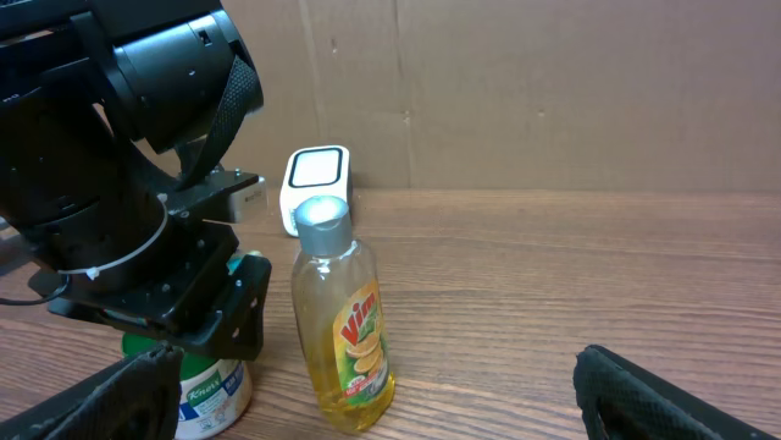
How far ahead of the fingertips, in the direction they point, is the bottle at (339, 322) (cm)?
11.1
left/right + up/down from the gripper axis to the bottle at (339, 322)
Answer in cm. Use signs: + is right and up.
-2.8, -7.8
